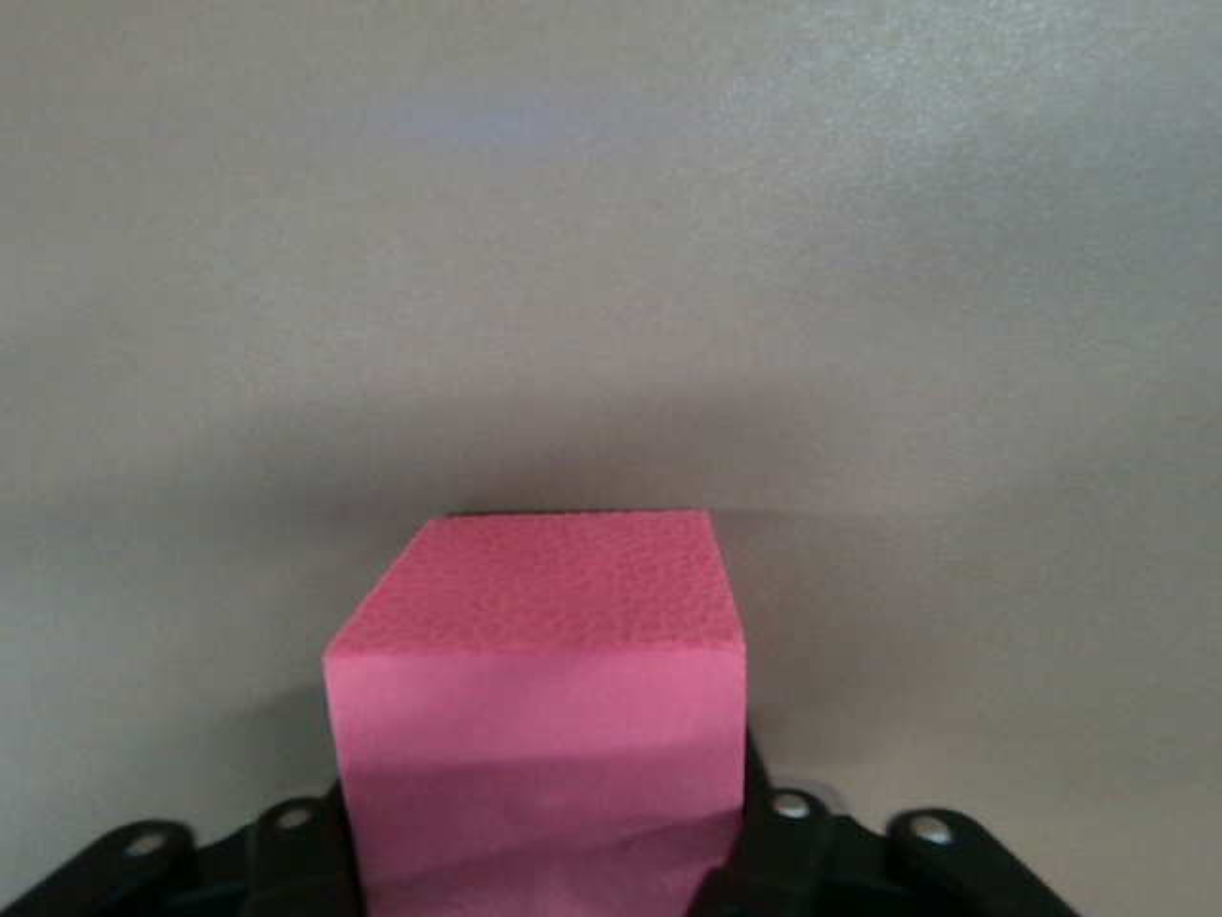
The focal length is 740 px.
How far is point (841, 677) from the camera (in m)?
0.165
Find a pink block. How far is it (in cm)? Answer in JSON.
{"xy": [537, 682], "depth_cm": 10.5}
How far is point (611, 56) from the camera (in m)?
0.140
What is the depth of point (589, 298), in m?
0.151
